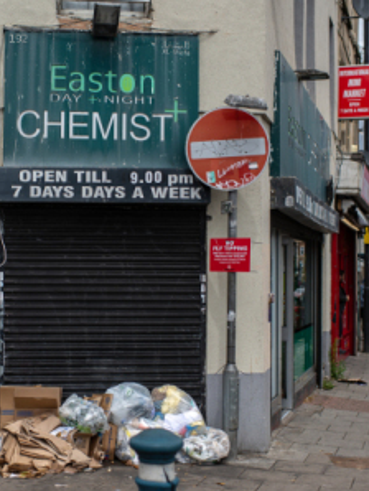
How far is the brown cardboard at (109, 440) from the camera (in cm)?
652.7
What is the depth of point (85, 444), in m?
6.500
